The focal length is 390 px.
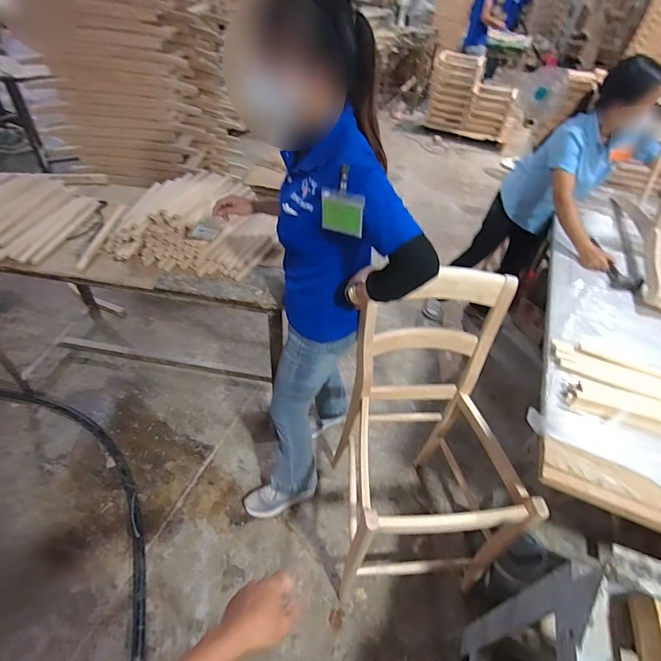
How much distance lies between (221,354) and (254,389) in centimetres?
39.2

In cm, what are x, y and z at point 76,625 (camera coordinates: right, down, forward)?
(-78.4, 90.8, 121.1)

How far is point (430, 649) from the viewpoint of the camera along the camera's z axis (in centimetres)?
124.1

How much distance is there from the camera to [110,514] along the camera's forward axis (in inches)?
56.81

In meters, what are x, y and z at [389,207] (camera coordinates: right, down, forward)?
(0.113, -0.235, 0.749)

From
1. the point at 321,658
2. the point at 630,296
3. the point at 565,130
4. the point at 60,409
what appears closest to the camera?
the point at 321,658

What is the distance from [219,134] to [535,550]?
246.0 cm

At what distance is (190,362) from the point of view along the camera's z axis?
75.67 inches

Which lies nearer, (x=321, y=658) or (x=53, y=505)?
(x=321, y=658)

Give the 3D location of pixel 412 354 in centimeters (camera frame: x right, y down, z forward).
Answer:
(45.7, 13.3, 219.1)

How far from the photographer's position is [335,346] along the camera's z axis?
108.8cm

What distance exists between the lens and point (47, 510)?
1.426 m

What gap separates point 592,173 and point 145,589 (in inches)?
88.16

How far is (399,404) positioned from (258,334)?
2.820 ft

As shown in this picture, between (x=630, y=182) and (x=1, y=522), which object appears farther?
(x=630, y=182)

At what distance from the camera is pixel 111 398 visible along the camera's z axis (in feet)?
5.938

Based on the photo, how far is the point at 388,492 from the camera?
159.7 centimetres

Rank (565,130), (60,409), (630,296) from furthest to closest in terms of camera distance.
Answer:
(60,409) → (565,130) → (630,296)

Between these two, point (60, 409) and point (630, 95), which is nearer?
point (630, 95)

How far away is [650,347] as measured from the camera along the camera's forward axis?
118.1 cm

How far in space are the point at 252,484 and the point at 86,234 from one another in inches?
43.53

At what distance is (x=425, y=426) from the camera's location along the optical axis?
1.803 m

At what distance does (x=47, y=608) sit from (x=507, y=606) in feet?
4.504
